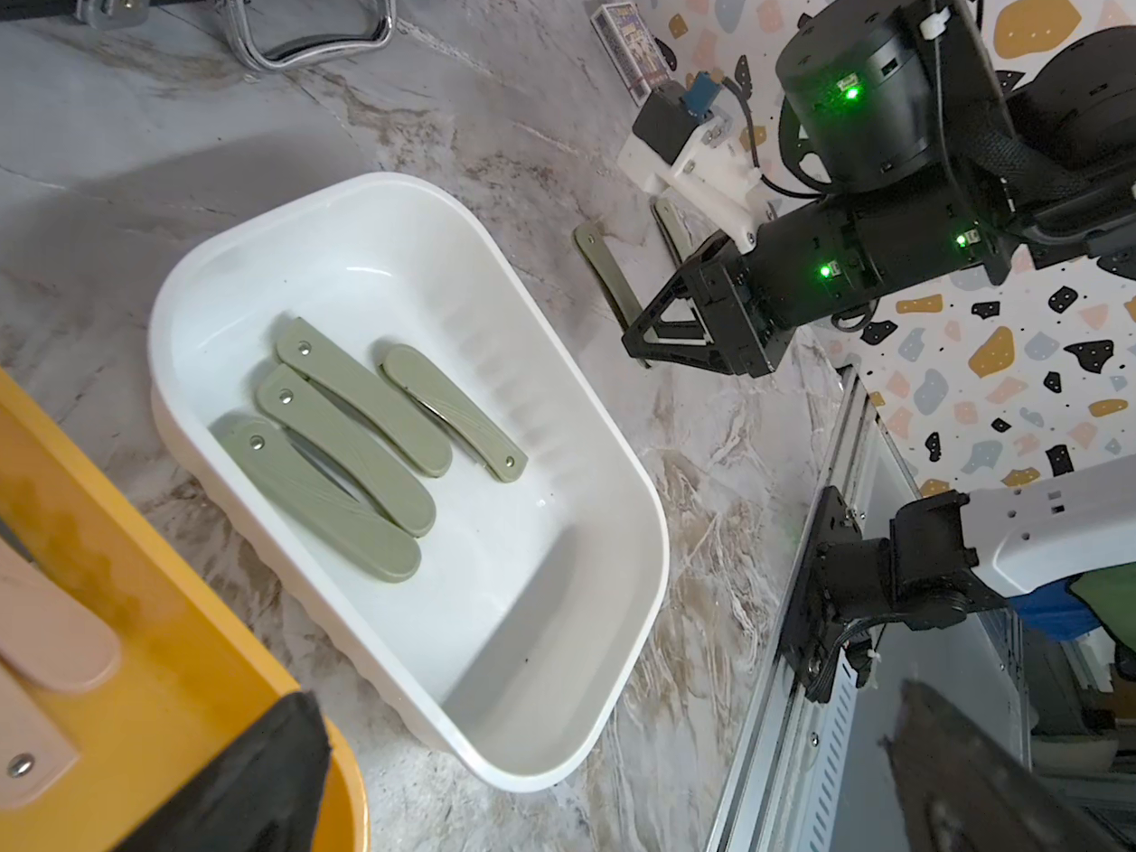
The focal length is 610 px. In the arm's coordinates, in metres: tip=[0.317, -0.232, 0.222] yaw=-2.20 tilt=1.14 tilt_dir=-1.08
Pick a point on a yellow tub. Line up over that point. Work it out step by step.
Yellow tub: at (200, 673)
Spot straight below the gripper: (235, 720)
Gap right in the image ≈ -0.018 m
Gap up in the image ≈ 0.013 m
Image right, in the arm's axes = (cos(yaw), sin(yaw)) = (cos(-2.20), sin(-2.20)) = (-0.589, -0.808)
Image up, in the arm's axes = (-sin(yaw), cos(yaw)) = (0.808, -0.589)
Move = gap right · image right + gap up · image up = -0.018 · (-0.589, -0.808) + 0.013 · (0.808, -0.589) = (0.021, 0.007) m
Target = tip + move = (0.317, -0.232) + (0.021, 0.007) = (0.338, -0.225) m
Distance to move = √(0.021² + 0.007²) = 0.022 m
Lined up already (within 0.02 m)? 0.022 ≥ 0.02, so no
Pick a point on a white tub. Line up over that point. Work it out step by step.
White tub: at (495, 647)
Spot straight below the gripper: (235, 720)
Gap right in the image ≈ 0.116 m
Gap up in the image ≈ 0.030 m
Image right, in the arm's axes = (cos(yaw), sin(yaw)) = (cos(-2.20), sin(-2.20)) = (-0.589, -0.808)
Image up, in the arm's axes = (-sin(yaw), cos(yaw)) = (0.808, -0.589)
Move = gap right · image right + gap up · image up = 0.116 · (-0.589, -0.808) + 0.030 · (0.808, -0.589) = (-0.044, -0.111) m
Target = tip + move = (0.317, -0.232) + (-0.044, -0.111) = (0.273, -0.343) m
Distance to move = √((-0.044)² + (-0.111)²) = 0.119 m
Lined up already (within 0.02 m)? 0.119 ≥ 0.02, so no
